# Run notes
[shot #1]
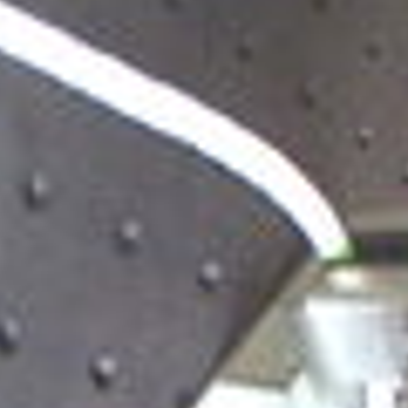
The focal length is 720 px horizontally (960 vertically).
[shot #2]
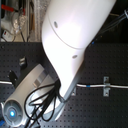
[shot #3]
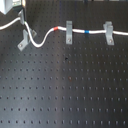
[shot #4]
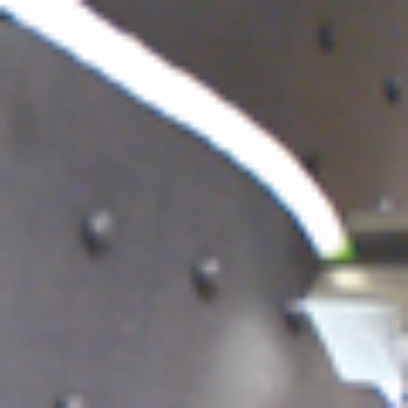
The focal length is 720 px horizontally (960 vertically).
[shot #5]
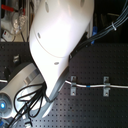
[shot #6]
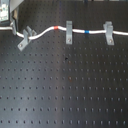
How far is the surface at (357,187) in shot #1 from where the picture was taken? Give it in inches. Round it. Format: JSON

{"answer_in": 9}

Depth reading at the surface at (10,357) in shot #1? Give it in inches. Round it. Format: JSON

{"answer_in": 6}

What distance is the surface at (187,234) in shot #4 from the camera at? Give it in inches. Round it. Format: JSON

{"answer_in": 5}

